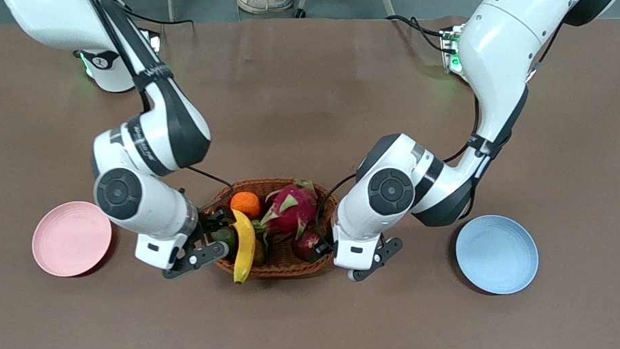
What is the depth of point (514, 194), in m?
1.162
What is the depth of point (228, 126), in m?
1.244
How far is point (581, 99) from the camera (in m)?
1.264
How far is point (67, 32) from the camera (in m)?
0.607
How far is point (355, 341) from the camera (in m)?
1.038
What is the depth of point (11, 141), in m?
1.242
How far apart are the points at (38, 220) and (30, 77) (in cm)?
47.8
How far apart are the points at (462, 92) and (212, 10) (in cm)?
171.2
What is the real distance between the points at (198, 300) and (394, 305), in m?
0.469
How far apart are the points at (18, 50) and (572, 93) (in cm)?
162.6
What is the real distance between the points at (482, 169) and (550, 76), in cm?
82.0
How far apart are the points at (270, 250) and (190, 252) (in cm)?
35.0
